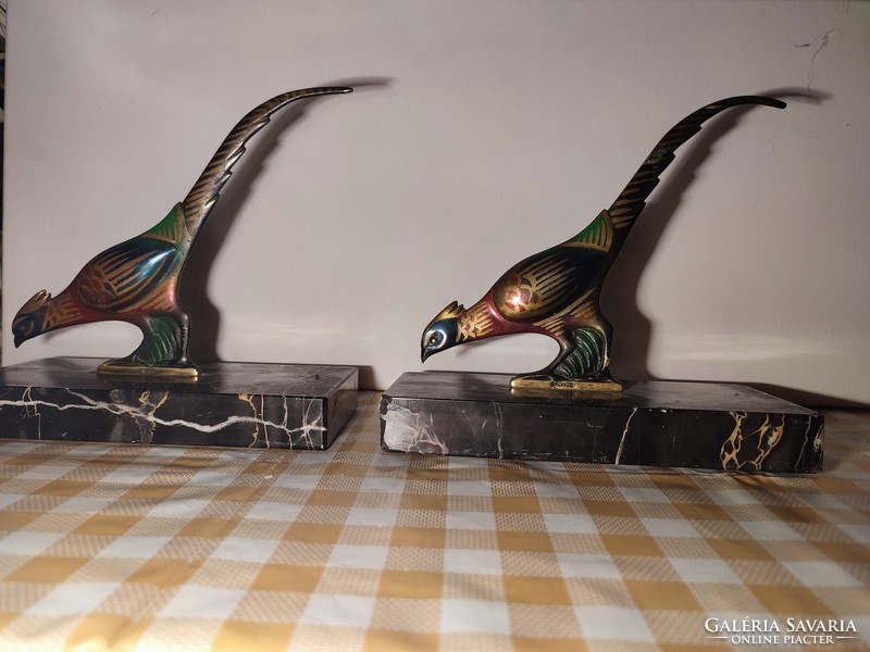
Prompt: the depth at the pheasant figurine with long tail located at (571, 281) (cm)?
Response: About 33.8cm.

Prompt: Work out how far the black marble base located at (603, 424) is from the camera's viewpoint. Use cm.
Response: About 31.1cm.

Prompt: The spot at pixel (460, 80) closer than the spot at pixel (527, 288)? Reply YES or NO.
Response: NO.

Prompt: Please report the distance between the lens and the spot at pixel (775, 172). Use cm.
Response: About 39.4cm.

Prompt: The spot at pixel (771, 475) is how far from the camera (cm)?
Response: About 30.7cm.

